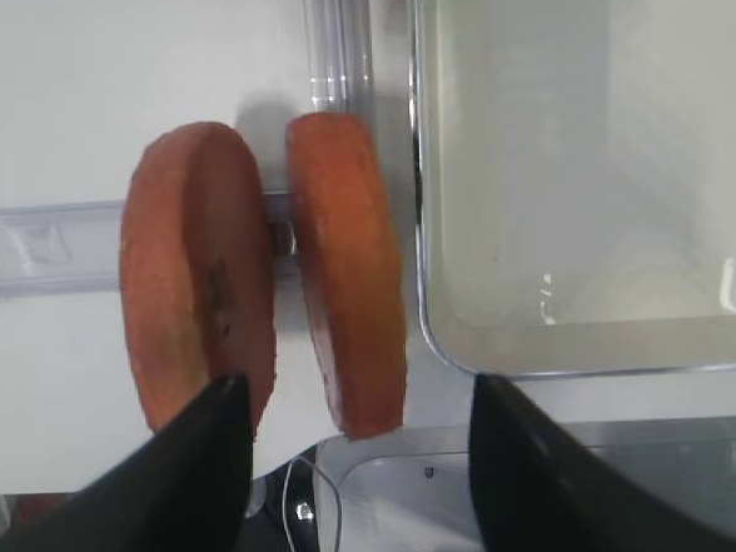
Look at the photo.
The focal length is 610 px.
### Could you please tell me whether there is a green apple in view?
No, there is no green apple in view.

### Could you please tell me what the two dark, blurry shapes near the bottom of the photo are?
They appear to be the fingers of the gripper.

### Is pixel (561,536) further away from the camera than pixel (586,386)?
no

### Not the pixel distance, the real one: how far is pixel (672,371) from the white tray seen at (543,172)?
8.5 centimeters

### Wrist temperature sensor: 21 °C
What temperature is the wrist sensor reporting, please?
The wrist sensor is reporting 21 °C.

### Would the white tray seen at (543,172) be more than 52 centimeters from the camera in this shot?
no

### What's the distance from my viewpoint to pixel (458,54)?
21.1 centimeters

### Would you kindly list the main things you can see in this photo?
Two orange-brown curved pieces, a pale tray, clear plastic strips, a thin wire, dark gripper fingers

